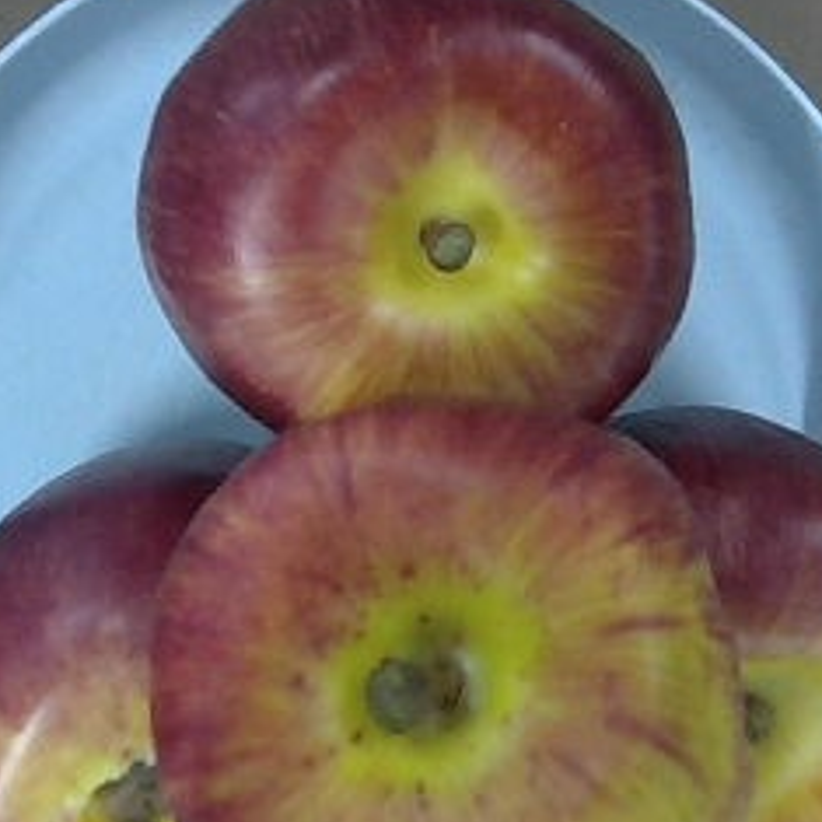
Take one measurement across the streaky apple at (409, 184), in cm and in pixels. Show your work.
Physical size: about 7.4 cm
Opposite edges: (139, 193), (688, 175)
Size in pixels = sqrt((688 - 139)^2 + (193 - 175)^2) = 549 px
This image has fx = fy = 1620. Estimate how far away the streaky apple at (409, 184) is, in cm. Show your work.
Depth = focal length * physical size / size in pixels = 1620 * 7.4 / 549 = 21.8 cm
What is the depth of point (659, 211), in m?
0.215
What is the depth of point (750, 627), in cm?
22.3
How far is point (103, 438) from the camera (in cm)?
28.1
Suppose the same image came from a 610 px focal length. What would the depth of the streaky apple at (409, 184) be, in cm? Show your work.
Depth = focal length * physical size / size in pixels = 610 * 7.4 / 549 = 8.2 cm
